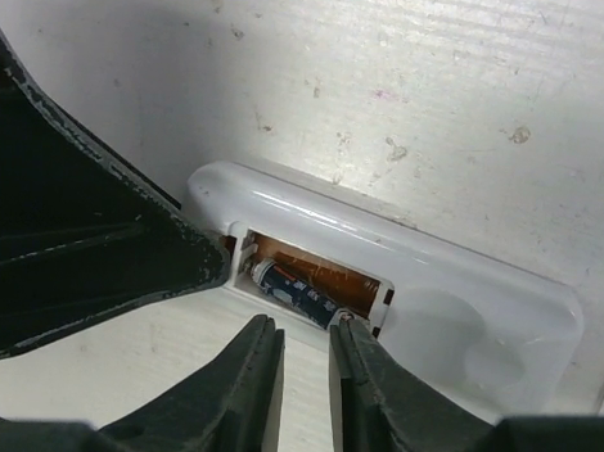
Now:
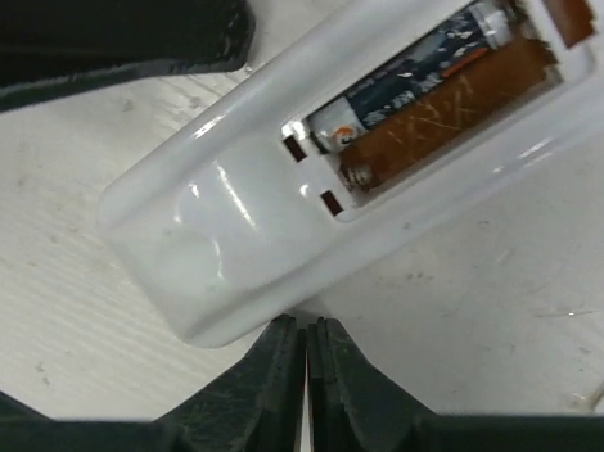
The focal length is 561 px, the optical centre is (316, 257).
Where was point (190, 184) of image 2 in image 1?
hidden
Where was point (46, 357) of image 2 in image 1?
out of view
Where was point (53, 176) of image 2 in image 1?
[174, 340]
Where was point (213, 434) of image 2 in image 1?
on the gripper
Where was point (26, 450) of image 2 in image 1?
on the gripper
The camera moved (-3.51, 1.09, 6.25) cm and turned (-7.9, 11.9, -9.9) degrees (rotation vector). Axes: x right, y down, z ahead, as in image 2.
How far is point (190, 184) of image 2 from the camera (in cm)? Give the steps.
Match in image 1: hidden, so can't triangulate
Depth by eye ~ 13.2 cm
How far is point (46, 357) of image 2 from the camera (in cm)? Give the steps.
Match in image 1: out of view, so can't triangulate
Depth by eye ~ 17.2 cm
